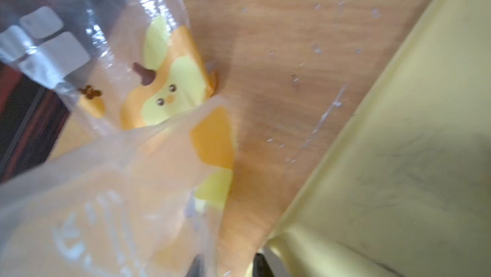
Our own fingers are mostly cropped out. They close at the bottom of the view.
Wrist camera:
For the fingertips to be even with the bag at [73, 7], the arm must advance 16.9 centimeters.
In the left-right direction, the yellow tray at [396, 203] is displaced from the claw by 10.7 centimeters to the right.
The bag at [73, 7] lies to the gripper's left.
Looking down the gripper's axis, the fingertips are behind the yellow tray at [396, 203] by 4.8 centimeters.
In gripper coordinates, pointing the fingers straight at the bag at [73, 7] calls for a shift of 14.0 centimeters to the left and 9.4 centimeters up.
